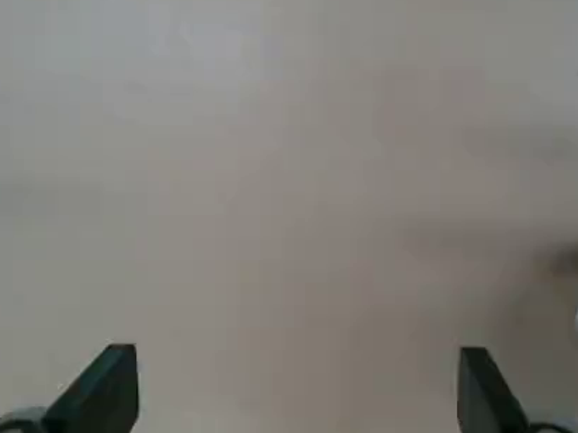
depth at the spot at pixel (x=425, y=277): 21.3 in
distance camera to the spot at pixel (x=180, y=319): 23.2 in
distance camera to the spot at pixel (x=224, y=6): 20.0 in
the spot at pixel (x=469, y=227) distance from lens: 20.5 in
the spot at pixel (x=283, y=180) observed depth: 21.2 in
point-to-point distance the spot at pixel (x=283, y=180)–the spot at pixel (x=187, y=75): 5.4 in
